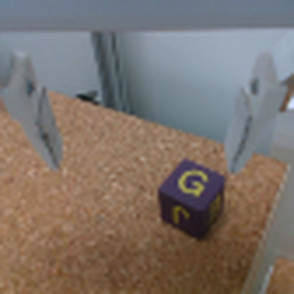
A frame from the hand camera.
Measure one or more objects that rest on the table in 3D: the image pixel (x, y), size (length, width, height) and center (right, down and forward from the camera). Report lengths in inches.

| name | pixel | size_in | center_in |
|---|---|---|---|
| purple letter cube | [190, 201] | [1.4, 1.4, 1.4] | [1.3, 1.5, 10.2] |

